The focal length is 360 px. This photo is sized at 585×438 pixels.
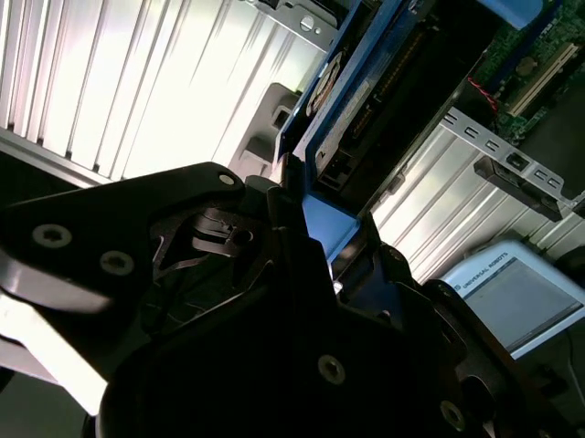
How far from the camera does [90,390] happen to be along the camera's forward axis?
63 mm

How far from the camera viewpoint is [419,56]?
0.391 ft

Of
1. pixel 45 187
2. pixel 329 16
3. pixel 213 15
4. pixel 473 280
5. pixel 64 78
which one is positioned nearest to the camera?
pixel 329 16

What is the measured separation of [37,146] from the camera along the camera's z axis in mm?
499

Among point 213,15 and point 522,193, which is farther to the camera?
point 213,15

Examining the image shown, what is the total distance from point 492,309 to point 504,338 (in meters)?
0.079

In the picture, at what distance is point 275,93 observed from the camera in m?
0.444

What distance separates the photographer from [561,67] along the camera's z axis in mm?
393

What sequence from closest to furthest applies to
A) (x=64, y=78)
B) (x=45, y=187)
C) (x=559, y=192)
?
(x=559, y=192) < (x=64, y=78) < (x=45, y=187)

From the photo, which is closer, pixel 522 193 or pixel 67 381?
pixel 67 381

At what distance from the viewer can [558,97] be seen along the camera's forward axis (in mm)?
416

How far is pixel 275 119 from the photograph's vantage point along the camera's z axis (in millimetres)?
423

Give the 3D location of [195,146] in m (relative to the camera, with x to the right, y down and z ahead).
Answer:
(-0.130, -0.096, 0.490)

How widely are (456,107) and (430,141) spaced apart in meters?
0.195

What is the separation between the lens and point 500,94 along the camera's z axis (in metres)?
0.412

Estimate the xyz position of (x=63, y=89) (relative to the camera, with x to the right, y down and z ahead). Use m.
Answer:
(-0.293, -0.164, 0.460)

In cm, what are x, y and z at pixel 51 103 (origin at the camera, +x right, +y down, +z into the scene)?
(-31.5, -15.0, 47.0)

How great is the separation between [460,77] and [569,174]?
30.4 cm

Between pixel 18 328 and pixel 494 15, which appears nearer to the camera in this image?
pixel 18 328

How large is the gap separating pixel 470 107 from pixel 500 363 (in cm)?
24.1

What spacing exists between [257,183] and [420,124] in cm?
6.1

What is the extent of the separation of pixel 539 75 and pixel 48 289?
496mm

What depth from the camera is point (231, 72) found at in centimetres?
43.9
